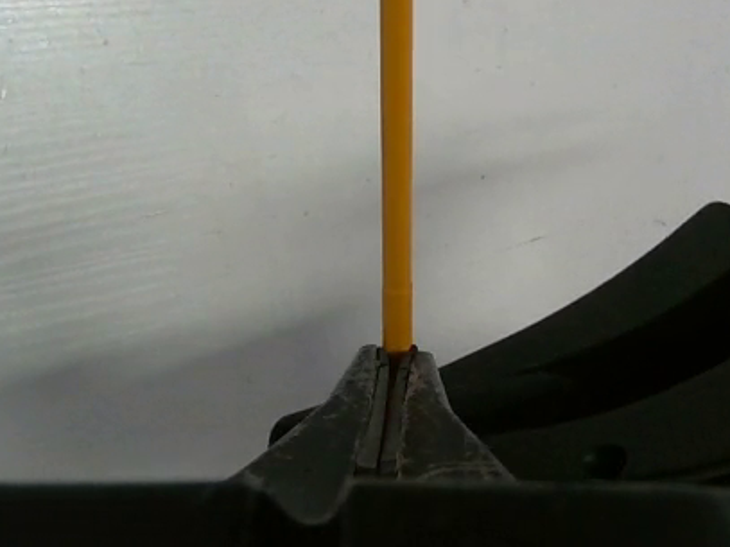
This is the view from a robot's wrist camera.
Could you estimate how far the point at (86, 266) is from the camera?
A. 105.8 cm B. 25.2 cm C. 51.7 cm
B
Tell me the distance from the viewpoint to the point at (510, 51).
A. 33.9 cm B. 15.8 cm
A
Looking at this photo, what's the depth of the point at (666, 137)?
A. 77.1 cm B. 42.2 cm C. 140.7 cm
B
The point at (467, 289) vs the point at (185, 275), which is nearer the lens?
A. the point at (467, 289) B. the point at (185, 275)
B
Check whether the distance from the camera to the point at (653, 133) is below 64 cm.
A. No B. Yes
B
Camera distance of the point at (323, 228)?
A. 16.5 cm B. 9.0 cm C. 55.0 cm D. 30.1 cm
D
